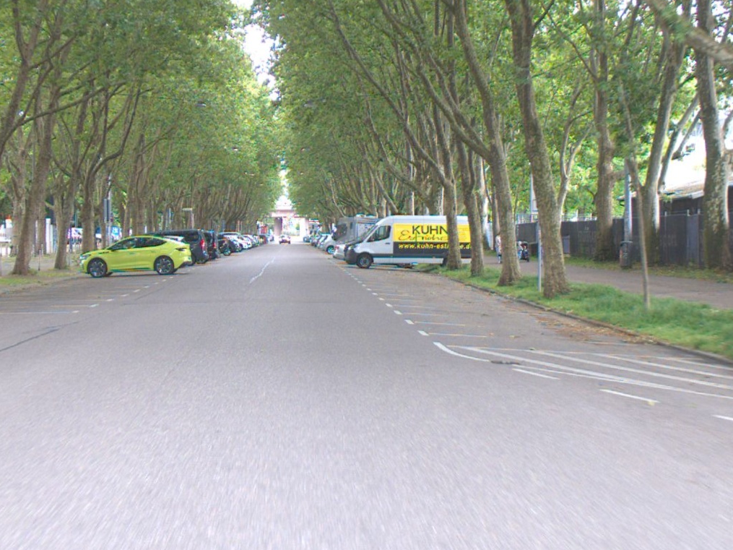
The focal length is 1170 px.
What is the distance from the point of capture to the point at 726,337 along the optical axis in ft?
65.9

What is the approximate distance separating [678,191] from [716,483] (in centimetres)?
5416

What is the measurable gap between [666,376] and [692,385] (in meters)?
1.02

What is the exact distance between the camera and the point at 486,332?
21.5 metres

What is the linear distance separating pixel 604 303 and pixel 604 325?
13.8 ft

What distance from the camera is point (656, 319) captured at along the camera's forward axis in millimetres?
24133

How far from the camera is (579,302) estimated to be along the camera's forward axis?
30.9 meters

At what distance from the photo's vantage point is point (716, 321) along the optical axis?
73.9ft

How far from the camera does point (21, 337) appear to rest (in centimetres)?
1873

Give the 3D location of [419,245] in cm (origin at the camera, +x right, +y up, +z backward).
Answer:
(262, 141, -5842)

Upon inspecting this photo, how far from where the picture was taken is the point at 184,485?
7.30 m

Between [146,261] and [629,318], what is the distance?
27.5m

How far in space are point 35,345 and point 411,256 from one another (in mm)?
41701

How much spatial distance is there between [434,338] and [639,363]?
147 inches

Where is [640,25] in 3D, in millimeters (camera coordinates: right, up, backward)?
(13702, 11922, -58696)

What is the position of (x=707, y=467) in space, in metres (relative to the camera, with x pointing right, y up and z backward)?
(2.39, -1.28, -8.32)

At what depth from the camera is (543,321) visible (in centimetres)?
2539

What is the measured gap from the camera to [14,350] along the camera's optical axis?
16340 millimetres
